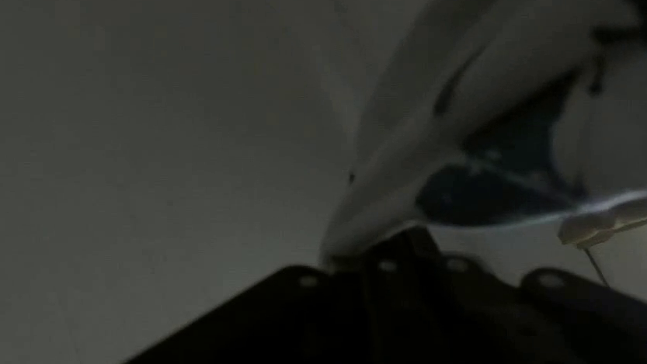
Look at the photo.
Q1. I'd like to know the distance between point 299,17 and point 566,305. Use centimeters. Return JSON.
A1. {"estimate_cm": 147.6}

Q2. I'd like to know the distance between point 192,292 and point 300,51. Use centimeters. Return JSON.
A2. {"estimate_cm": 69.3}

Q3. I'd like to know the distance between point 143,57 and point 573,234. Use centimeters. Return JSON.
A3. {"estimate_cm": 96.5}

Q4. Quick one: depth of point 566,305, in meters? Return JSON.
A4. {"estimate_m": 0.117}

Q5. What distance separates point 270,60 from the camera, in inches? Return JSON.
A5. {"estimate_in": 55.7}

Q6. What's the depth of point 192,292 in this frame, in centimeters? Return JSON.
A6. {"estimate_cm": 109.6}

